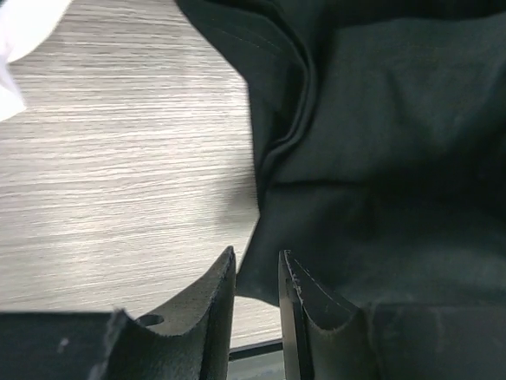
Q: Quick one: fingertip distance to the black cloth at [398, 108]? Answer in cm.
A: About 15.1 cm
